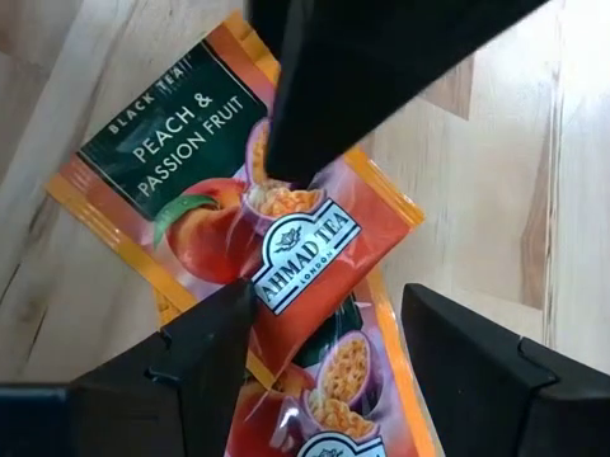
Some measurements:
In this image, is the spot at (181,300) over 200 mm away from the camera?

No.

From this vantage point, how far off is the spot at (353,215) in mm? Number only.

111

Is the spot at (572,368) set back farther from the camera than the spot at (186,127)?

No.

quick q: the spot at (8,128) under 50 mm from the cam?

No.

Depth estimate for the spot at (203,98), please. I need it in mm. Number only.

106

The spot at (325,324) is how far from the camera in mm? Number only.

109

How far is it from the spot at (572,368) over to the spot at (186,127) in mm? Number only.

95

